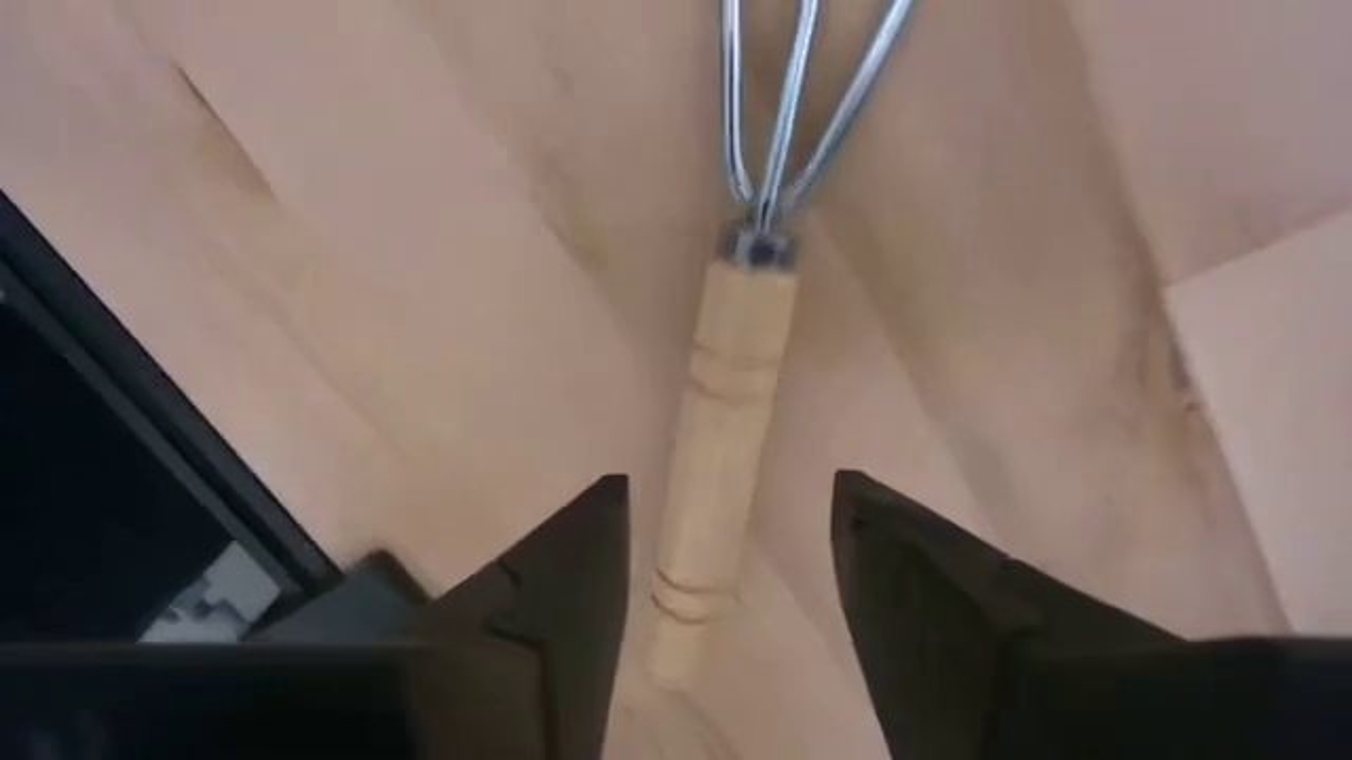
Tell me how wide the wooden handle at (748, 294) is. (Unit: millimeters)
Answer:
That'd be about 17 mm.
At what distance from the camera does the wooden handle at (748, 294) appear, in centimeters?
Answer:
The wooden handle at (748, 294) sits about 12.1 cm away.
